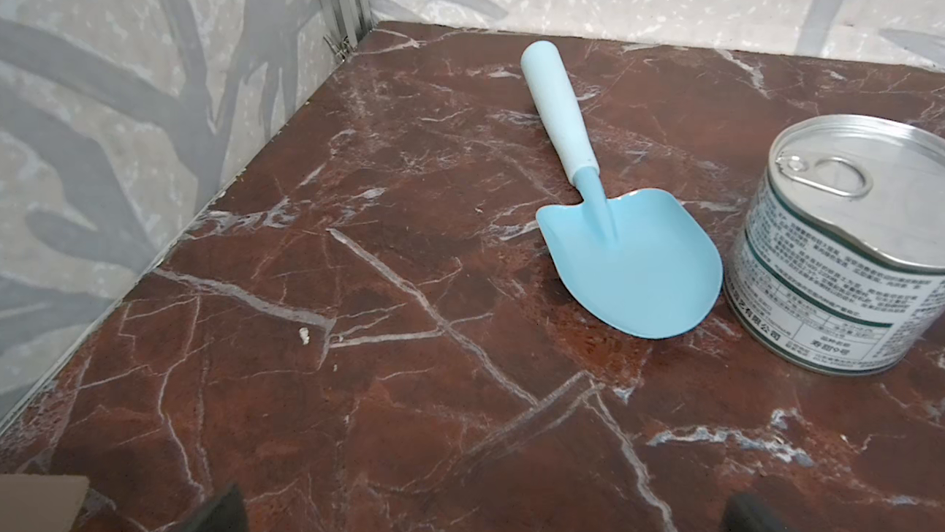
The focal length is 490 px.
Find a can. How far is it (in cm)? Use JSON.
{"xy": [881, 216], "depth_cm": 16.9}
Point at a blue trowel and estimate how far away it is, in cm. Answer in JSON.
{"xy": [637, 259], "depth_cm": 23.2}
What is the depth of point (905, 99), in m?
0.311
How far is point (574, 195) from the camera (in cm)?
27.1
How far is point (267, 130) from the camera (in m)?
0.413
